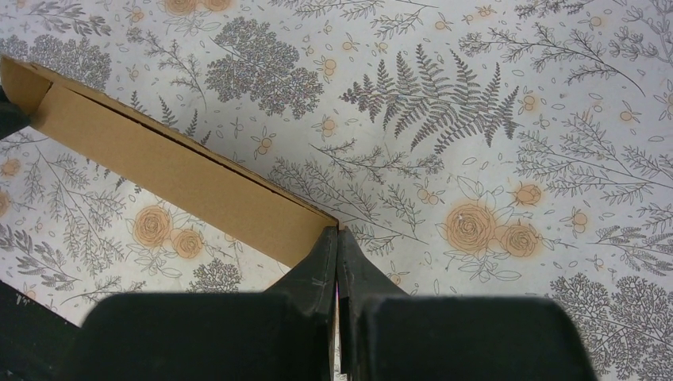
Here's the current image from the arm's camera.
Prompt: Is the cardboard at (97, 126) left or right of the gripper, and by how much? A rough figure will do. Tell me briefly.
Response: 136 millimetres to the left, approximately.

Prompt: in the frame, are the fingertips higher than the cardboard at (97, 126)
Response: No.

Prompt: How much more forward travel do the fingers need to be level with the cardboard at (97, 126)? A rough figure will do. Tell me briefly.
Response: 70 millimetres in the pointing direction.

